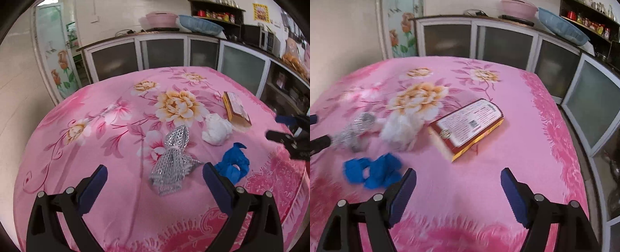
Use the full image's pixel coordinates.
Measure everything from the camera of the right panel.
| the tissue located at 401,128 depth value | 18.2 centimeters |
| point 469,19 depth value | 75.2 centimeters |
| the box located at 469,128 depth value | 19.8 centimeters |
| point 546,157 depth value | 20.3 centimeters |
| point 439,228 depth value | 12.4 centimeters |
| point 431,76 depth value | 36.5 centimeters |
